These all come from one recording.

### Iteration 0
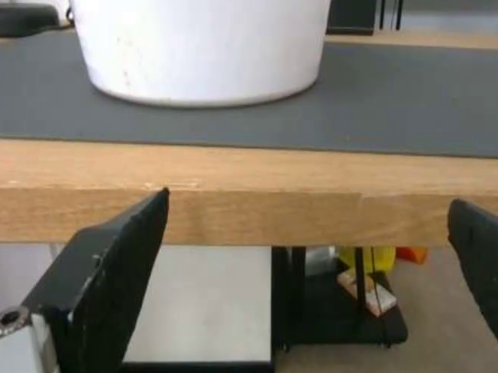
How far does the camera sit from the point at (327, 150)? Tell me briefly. The point at (327, 150) sits about 0.202 m away.
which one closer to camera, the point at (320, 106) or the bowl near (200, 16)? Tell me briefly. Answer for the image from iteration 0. The bowl near (200, 16) is closer.
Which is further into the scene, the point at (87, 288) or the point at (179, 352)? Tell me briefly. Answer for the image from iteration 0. The point at (179, 352) is deeper.

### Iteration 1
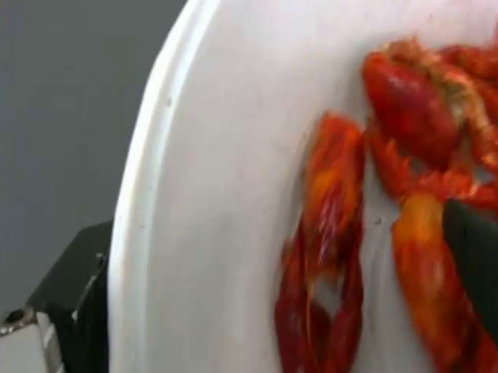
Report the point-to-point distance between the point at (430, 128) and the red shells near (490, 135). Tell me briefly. Just about 0.025 m.
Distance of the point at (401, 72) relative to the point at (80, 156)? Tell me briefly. Roughly 0.169 m in a straight line.
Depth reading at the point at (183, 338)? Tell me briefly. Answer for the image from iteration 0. Roughly 1.072 m.
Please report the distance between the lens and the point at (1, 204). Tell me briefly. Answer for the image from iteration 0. 0.179 m or so.
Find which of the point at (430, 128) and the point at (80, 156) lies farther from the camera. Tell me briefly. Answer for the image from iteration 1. That's the point at (80, 156).
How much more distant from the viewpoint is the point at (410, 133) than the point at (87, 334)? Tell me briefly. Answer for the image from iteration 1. 0.080 m, approximately.
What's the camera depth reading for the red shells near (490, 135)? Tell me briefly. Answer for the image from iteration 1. 0.153 m.
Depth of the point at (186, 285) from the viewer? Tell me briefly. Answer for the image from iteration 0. That's 1.028 m.
